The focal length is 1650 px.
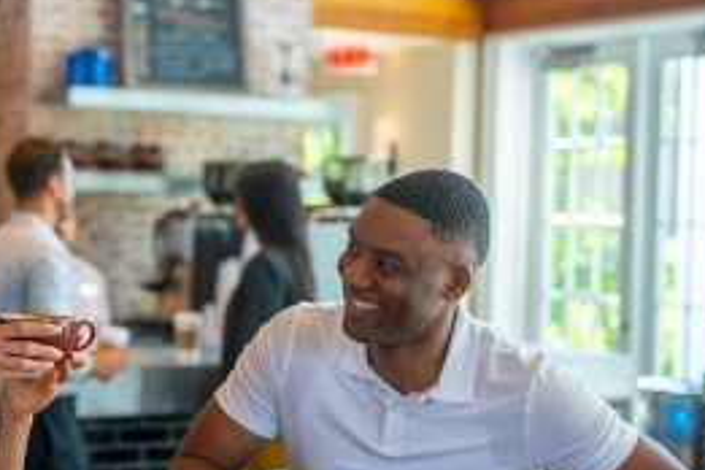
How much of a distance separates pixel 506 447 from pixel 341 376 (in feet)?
1.01

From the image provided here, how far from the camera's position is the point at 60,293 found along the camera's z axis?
488 cm

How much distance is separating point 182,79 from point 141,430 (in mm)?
3347

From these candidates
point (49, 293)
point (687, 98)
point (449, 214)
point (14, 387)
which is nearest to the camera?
point (14, 387)

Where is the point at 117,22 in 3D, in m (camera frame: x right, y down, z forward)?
(-1.20, -1.09, 8.41)

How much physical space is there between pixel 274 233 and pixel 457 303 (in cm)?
208

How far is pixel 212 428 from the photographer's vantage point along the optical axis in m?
3.00

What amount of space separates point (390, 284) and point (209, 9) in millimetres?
6024

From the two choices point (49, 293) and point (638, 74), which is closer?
point (49, 293)

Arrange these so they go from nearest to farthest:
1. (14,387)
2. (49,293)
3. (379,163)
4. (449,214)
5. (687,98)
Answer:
1. (14,387)
2. (449,214)
3. (49,293)
4. (379,163)
5. (687,98)

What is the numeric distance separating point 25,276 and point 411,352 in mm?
2240

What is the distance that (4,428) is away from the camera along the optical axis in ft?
8.15

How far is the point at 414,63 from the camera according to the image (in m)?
10.6

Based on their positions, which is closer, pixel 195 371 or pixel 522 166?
pixel 195 371

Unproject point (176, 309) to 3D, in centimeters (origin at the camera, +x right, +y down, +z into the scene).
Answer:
(-85, 36, 795)

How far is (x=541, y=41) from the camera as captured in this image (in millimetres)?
10092

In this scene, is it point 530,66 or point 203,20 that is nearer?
point 203,20

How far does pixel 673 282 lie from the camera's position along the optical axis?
9.29m

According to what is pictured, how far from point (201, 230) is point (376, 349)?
4.54 metres

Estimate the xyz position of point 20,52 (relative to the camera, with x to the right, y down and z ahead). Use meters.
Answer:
(-1.67, -0.92, 8.23)

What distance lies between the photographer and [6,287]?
4.93 meters

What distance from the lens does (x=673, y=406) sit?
7.08 meters

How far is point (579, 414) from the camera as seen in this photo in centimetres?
286
